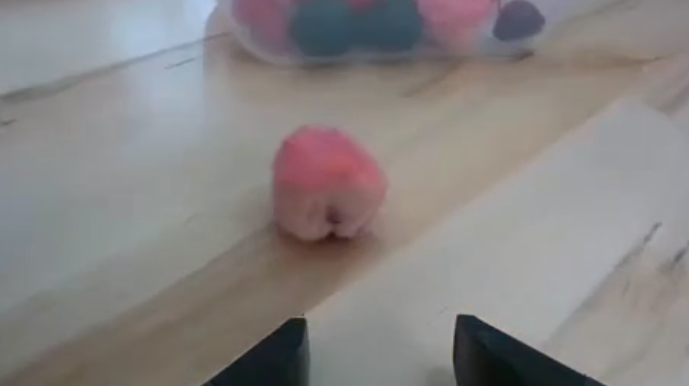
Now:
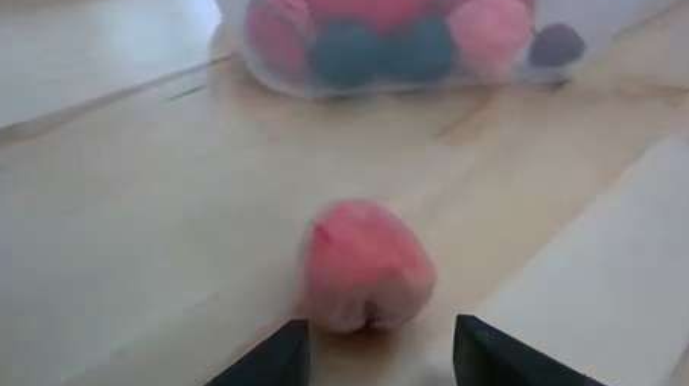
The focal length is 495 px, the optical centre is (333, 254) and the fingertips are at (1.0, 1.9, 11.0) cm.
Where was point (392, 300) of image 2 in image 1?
[349, 203]
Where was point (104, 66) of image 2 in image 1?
[110, 42]
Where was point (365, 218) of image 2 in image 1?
[326, 135]
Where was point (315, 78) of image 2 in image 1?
[296, 47]
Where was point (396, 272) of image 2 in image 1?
[351, 175]
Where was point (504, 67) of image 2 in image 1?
[468, 38]
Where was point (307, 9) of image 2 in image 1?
out of view
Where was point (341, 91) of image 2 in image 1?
[321, 59]
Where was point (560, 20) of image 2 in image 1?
out of view
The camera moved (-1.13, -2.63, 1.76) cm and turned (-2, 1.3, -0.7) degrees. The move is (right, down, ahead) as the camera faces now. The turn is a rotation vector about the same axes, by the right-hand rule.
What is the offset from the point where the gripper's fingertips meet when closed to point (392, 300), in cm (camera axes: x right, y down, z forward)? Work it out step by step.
Match in image 1: (349, 203)
Lens distortion: small
Corrected for the turn = (349, 203) rotated by (2, -1.3, 0.7) degrees = (339, 186)
Parallax in y = 186 − 300 = -114 px
Pixels from centre = 186 − 254 = -68 px
Depth = (focal length × move down − pixels from centre × move ahead) / parallax = (495 × (-2.63) − (-68) × 1.76) / (-114) = (-1301.85 − (-119.68)) / (-114) = -1182.17 / (-114) = 10.4 cm
Right of the camera = (x − centre x) × depth / focal length = (392 − 333) × 10.4 / 495 = 1.2 cm
Down from the camera = (y − centre y) × depth / focal length = (300 − 254) × 10.4 / 495 = 1.0 cm
Offset = (right, down, depth) − fingertips = (1.2, 1.0, 10.4) − (1.0, 1.9, 11.0) = (0.2, -0.9, -0.6) cm
Would the fingertips close on that exact spot? maybe
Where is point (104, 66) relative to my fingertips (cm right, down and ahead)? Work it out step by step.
Match in image 1: (110, 42)
Lens distortion: small
Corrected for the turn = (110, 42) rotated by (2, -1.3, 0.7) degrees = (95, 16)
Parallax in y = 16 − 66 = -50 px
Pixels from centre = 16 − 254 = -238 px
Depth = (focal length × move down − pixels from centre × move ahead) / parallax = (495 × (-2.63) − (-238) × 1.76) / (-50) = (-1301.85 − (-418.88)) / (-50) = -882.97 / (-50) = 17.7 cm
Right of the camera ≈ -8.3 cm
Down from the camera ≈ -6.8 cm
Offset = (right, down, depth) − fingertips = (-8.3, -6.8, 17.7) − (1.0, 1.9, 11.0) = (-9.3, -8.7, 6.7) cm
Would the fingertips close on that exact spot? no
